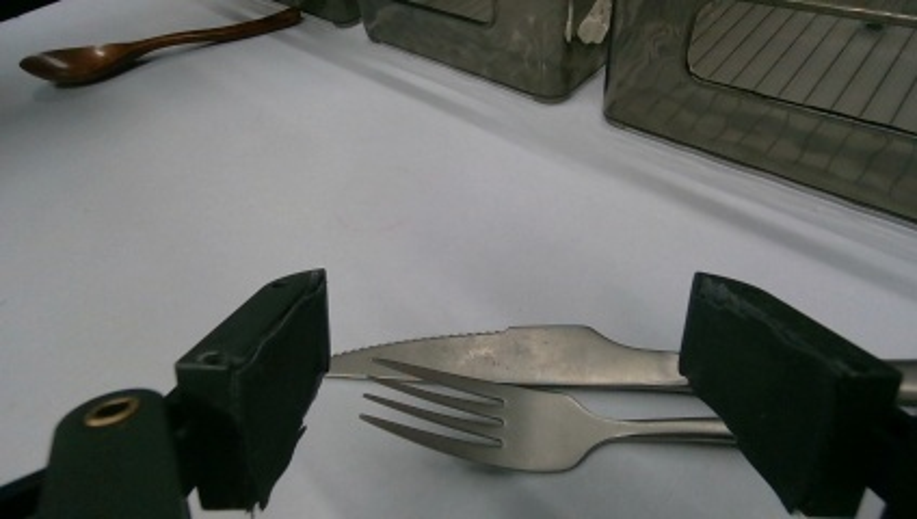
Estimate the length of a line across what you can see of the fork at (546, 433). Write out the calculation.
Physical size: about 2.1 cm
Edge pixels: (540, 470), (553, 393)
Apparent size = sqrt((553 - 540)^2 + (470 - 393)^2) = 78 px
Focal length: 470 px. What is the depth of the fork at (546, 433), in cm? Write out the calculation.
Depth = focal length * physical size / apparent size = 470 * 2.1 / 78 = 12.7 cm
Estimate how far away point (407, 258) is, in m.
0.178
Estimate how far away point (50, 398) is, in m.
0.162
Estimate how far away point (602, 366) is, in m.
0.139
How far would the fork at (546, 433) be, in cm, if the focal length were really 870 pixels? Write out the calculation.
Depth = focal length * physical size / apparent size = 870 * 2.1 / 78 = 23.4 cm
